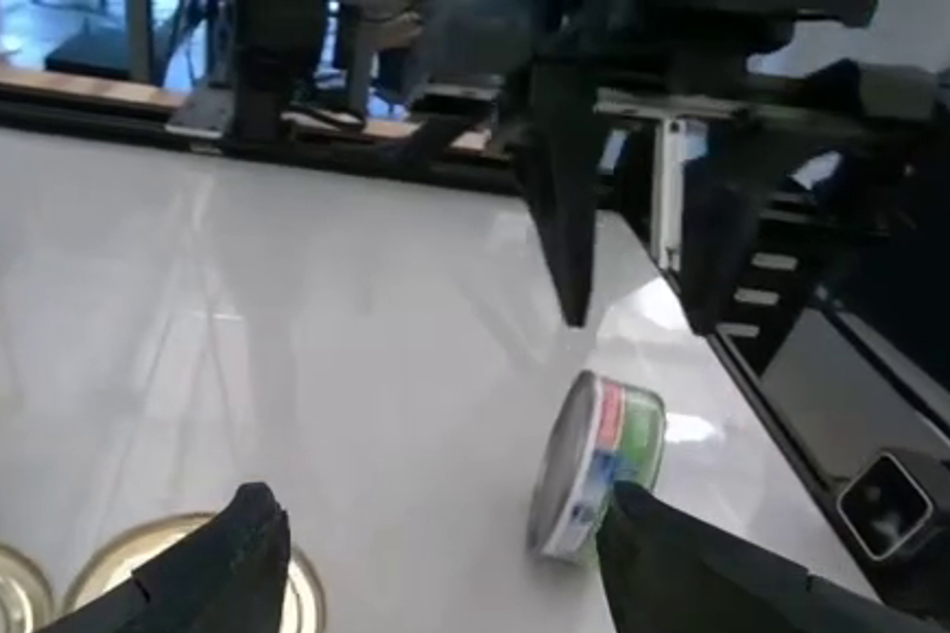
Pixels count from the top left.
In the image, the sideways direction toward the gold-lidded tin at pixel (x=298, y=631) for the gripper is left.
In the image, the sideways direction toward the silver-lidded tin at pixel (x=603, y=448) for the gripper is right.
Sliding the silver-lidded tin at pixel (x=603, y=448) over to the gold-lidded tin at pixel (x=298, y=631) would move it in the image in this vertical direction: down.
